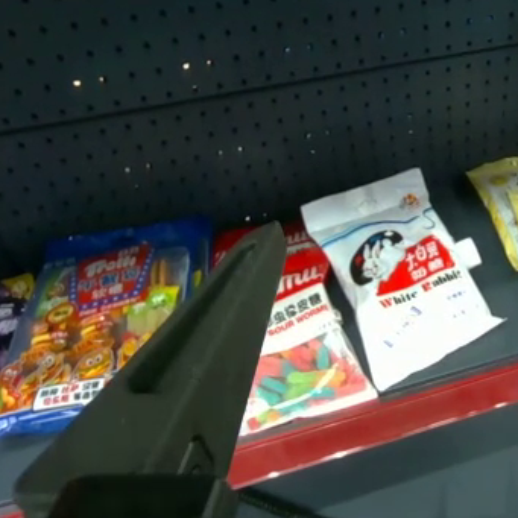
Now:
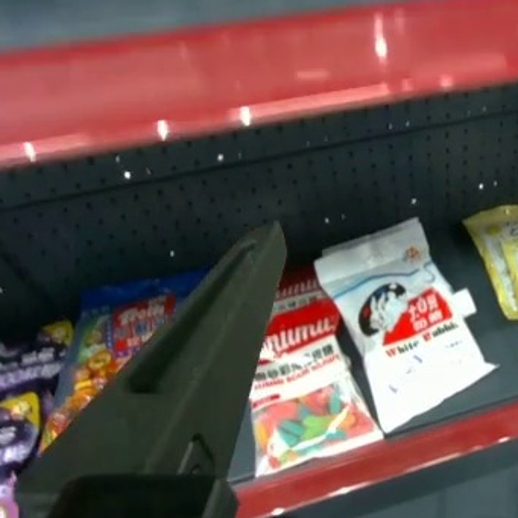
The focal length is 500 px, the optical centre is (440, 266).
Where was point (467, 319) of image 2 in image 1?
[470, 270]
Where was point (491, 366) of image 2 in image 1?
[498, 320]
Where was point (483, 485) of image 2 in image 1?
[489, 463]
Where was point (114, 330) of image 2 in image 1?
[79, 282]
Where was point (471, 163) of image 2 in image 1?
[474, 105]
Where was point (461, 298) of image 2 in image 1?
[464, 247]
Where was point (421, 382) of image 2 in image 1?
[419, 336]
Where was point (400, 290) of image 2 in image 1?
[396, 238]
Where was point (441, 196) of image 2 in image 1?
[442, 144]
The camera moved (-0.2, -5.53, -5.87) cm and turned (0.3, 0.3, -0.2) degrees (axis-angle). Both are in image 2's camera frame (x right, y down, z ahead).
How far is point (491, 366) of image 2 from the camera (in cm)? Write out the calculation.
Match in image 1: (498, 320)
Lens distortion: small
Without the rotation = (498, 320) rotated by (-0.3, -0.3, 0.2) degrees = (495, 323)
Parallax in y = 323 − 366 = -43 px
Pixels from centre = 323 − 266 = 57 px
Depth = (focal length × move down − pixels from centre × move ahead) ÷ parallax = (500 × (-5.53) − 57 × (-5.87)) ÷ (-43) = (-2765 − (-334.59)) ÷ (-43) = -2430.41 ÷ (-43) = 56.5 cm
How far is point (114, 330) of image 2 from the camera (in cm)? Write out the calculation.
Match in image 1: (79, 282)
Lens distortion: small
Without the rotation = (79, 282) rotated by (-0.3, -0.3, 0.2) degrees = (75, 283)
Parallax in y = 283 − 330 = -47 px
Pixels from centre = 283 − 266 = 17 px
Depth = (focal length × move down − pixels from centre × move ahead) ÷ parallax = (500 × (-5.53) − 17 × (-5.87)) ÷ (-47) = (-2765 − (-99.79)) ÷ (-47) = -2665.21 ÷ (-47) = 56.7 cm
